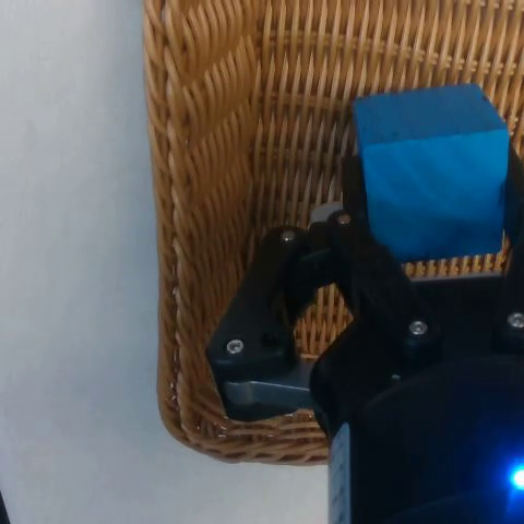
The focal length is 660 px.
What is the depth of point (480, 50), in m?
0.270
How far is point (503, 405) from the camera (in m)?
0.113
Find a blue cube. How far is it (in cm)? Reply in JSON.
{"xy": [432, 144], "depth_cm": 19.7}
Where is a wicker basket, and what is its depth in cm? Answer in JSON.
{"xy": [253, 81], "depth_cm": 27.3}
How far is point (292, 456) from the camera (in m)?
0.321
